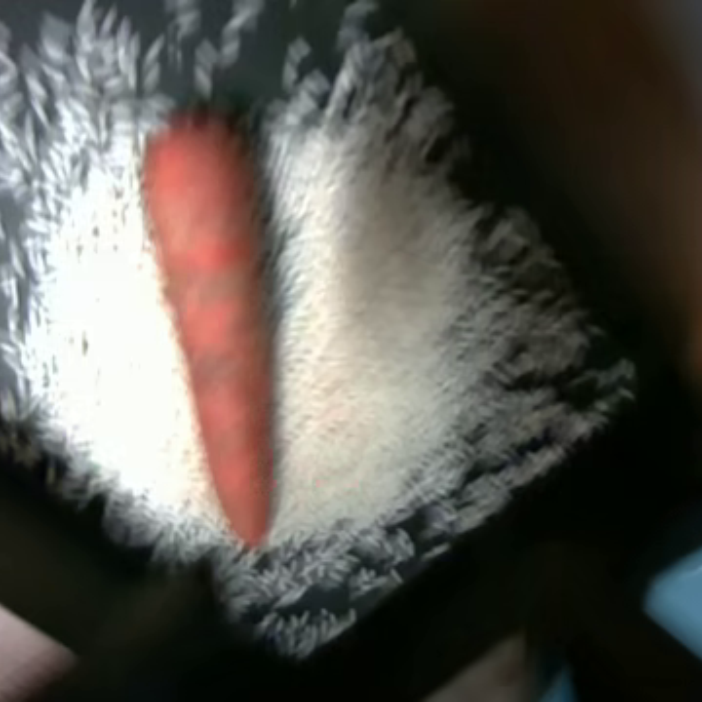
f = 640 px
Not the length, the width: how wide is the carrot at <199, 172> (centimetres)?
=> 2.4
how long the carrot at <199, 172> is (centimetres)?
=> 12.5
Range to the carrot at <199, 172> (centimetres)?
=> 15.8
